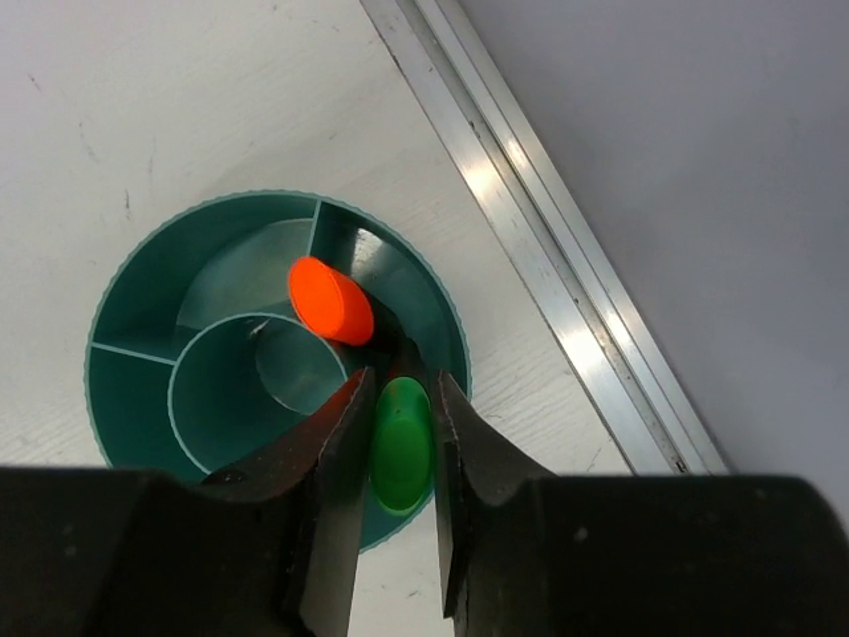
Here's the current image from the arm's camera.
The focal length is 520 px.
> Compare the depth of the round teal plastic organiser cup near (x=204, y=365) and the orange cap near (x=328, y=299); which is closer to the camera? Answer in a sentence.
From the camera's viewpoint, the closer of the round teal plastic organiser cup near (x=204, y=365) and the orange cap near (x=328, y=299) is the orange cap.
